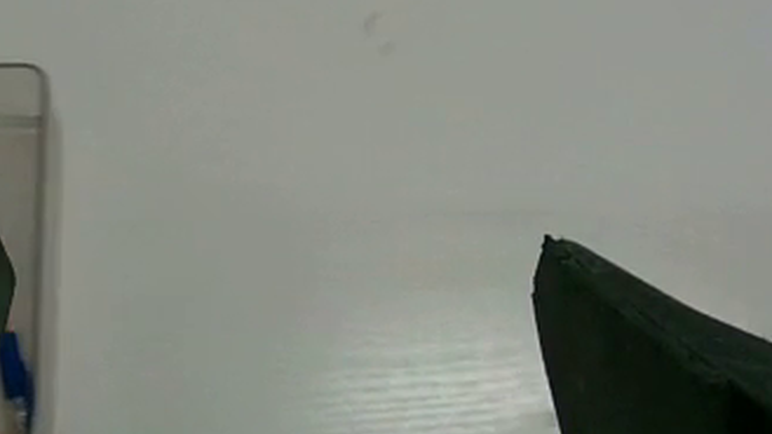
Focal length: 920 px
Operator: Measuring x from the photo's centre, increasing to the left, is the blue pen at [17, 378]'s horizontal error positive or negative?
Robot: positive
Operator: If I slice the image with a vertical cut through the gripper, which piece, right or left, would not contain the blue pen at [17, 378]?
Robot: right
